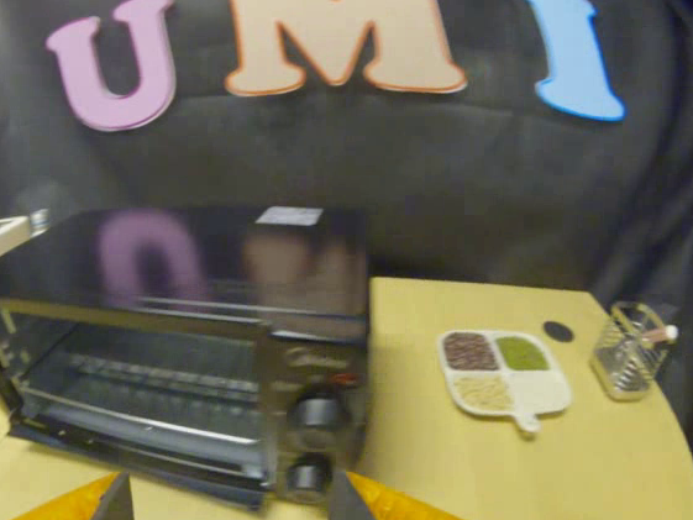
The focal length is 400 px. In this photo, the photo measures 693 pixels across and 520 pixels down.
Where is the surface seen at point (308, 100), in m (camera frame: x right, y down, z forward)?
(-0.042, -0.279, 0.574)

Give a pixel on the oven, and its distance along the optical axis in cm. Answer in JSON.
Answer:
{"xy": [178, 353], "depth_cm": 35.9}

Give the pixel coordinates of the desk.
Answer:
(586,477)

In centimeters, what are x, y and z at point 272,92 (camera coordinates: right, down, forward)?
(-9.5, -30.1, 57.2)

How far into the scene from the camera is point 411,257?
668mm

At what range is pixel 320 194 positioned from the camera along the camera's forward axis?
64.4cm

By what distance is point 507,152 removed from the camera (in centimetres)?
56.7

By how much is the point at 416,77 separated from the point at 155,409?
1.917ft

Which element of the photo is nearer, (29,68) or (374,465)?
(374,465)

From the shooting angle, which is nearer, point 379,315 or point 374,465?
point 374,465

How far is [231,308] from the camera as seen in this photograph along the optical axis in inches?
7.73

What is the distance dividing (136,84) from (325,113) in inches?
13.08

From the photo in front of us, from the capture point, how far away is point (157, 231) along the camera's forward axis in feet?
1.012

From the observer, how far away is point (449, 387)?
405mm

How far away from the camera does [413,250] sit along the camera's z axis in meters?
0.662

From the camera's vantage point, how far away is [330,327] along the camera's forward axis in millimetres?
187

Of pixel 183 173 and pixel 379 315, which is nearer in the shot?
pixel 379 315

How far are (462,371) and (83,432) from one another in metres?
0.387

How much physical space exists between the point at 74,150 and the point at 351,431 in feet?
2.496
